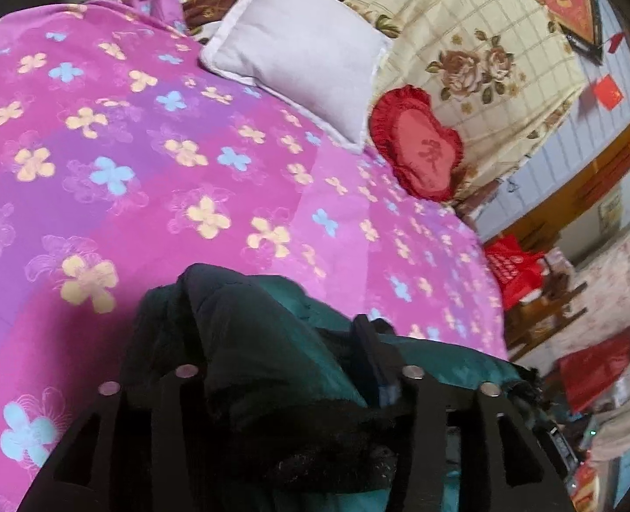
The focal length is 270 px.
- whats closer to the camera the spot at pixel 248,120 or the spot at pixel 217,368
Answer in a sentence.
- Comparing the spot at pixel 248,120 and the spot at pixel 217,368, the smaller distance from the camera belongs to the spot at pixel 217,368.
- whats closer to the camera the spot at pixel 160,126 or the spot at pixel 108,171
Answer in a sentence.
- Comparing the spot at pixel 160,126 and the spot at pixel 108,171, the smaller distance from the camera belongs to the spot at pixel 108,171.
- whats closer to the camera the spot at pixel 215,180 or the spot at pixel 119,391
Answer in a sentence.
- Comparing the spot at pixel 215,180 and the spot at pixel 119,391, the smaller distance from the camera belongs to the spot at pixel 119,391.
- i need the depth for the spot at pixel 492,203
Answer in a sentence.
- The z-distance from the camera to the spot at pixel 492,203 is 44.0 in.
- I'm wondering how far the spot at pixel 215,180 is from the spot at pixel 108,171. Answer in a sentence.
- The distance from the spot at pixel 108,171 to the spot at pixel 215,180 is 4.0 in.
